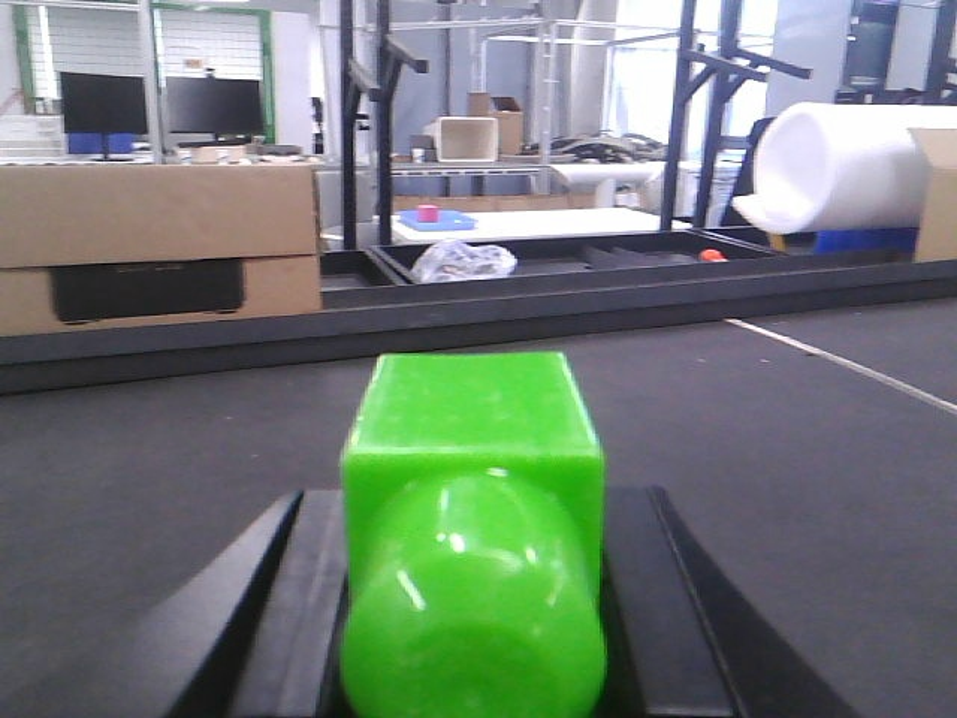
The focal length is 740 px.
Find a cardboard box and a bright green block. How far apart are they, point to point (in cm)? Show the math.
Cardboard box: pixel (111, 246), depth ~ 95.2 cm
Bright green block: pixel (473, 464), depth ~ 8.8 cm
Difference across the image ~ 46.1 cm
Depth difference = 95.2 - 8.8 = 86.4 cm
Total distance = sqrt(difference across the image**2 + depth difference**2) = sqrt(46.1**2 + 86.4**2) = 97.9 cm
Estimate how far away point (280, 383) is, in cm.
98.8
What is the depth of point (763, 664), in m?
0.071
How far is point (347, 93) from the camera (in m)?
1.897
